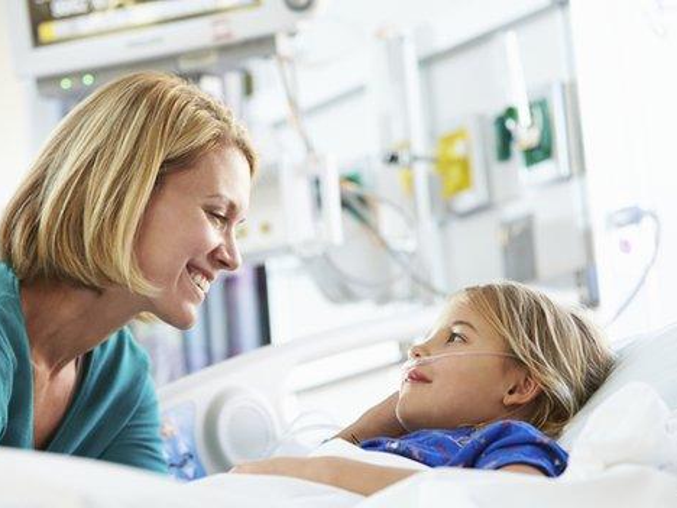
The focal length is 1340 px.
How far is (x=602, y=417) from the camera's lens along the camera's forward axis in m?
1.48

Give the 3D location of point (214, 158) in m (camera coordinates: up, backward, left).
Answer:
(0.16, -2.28, 0.21)

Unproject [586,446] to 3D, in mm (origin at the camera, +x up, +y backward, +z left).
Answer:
(-206, -1439, -266)

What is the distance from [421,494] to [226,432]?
1383 mm

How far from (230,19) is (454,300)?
77.5 inches

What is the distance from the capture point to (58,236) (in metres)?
2.15

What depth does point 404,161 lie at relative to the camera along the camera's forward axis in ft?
13.2

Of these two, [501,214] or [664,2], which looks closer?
[664,2]

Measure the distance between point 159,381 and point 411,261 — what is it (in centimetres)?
113

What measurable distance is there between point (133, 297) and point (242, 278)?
8.63ft

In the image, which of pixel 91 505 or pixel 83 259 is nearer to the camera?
pixel 91 505

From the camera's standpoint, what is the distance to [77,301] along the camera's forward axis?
2.23m

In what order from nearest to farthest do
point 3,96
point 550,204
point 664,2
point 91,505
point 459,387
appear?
point 91,505 → point 459,387 → point 664,2 → point 550,204 → point 3,96

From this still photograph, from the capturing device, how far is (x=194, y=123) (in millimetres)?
2258

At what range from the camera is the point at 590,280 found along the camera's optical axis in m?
3.71

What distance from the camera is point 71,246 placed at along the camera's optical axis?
2157 millimetres

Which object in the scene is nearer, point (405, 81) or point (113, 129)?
point (113, 129)

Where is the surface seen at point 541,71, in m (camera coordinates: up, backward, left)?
(0.53, -3.87, -0.59)

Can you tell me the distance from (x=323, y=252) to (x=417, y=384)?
6.67 ft

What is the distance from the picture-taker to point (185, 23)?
13.1 feet

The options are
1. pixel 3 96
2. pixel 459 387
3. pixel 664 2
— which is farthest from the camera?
pixel 3 96

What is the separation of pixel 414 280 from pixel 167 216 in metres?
1.94

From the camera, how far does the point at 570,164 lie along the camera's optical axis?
3.74 metres
